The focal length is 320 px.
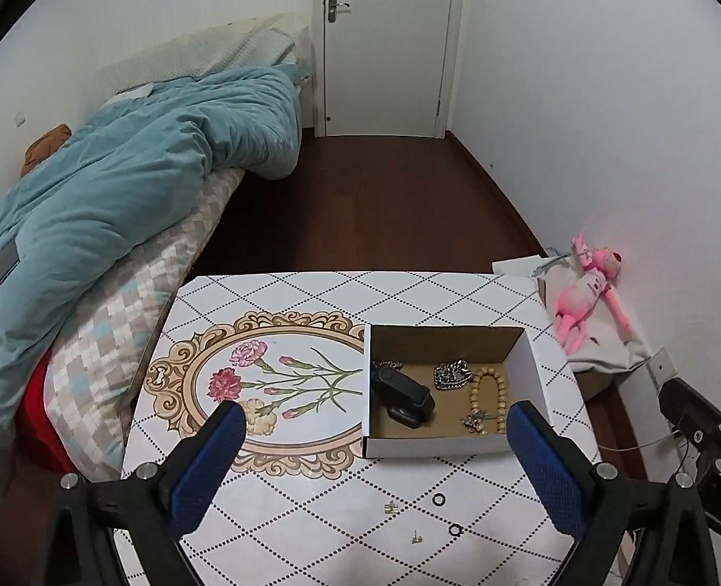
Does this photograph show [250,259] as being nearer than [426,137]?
Yes

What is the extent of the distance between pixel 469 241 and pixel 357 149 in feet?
3.527

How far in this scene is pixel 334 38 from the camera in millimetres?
1557

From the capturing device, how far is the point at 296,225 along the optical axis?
4.306 ft

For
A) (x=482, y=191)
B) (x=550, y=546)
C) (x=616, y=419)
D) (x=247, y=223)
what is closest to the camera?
(x=550, y=546)

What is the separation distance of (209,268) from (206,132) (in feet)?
2.095

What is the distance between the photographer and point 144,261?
0.464m

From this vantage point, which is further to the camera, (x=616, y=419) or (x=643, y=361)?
(x=616, y=419)

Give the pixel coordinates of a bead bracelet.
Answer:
[487,391]

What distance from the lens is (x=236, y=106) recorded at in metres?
0.933

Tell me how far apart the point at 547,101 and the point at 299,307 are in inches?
47.70

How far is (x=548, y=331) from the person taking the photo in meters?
0.400

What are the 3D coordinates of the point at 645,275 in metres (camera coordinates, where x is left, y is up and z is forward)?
(-0.747, 0.060, 0.595)

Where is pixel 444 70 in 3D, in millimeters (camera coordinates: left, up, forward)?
(-539, 1513, 1731)

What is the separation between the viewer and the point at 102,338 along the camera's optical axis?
1.130ft

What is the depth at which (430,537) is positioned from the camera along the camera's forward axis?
0.233 m

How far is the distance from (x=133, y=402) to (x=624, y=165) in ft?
3.989

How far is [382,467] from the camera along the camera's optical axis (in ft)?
0.938
